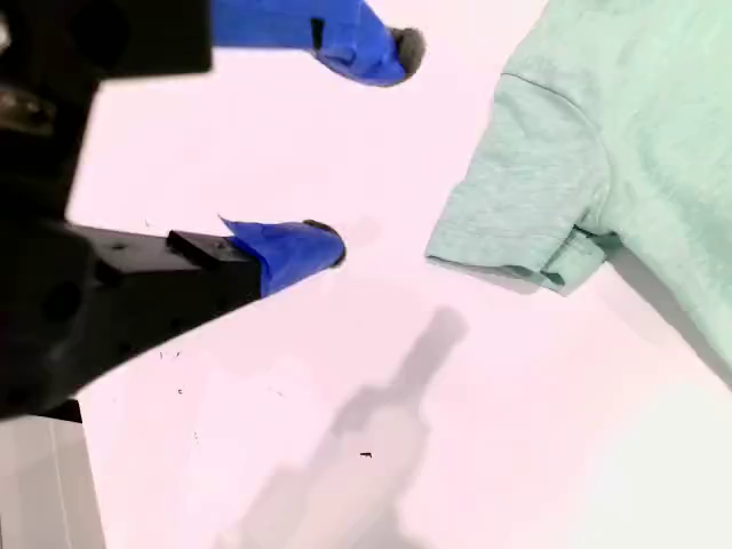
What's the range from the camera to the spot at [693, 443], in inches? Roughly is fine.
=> ~5 inches
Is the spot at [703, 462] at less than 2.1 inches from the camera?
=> no
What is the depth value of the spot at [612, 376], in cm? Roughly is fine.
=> ~15 centimeters
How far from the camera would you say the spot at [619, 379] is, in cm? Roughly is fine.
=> ~15 centimeters
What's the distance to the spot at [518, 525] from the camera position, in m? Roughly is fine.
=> ~0.15 meters
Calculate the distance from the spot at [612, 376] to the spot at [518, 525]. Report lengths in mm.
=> ~56 millimeters
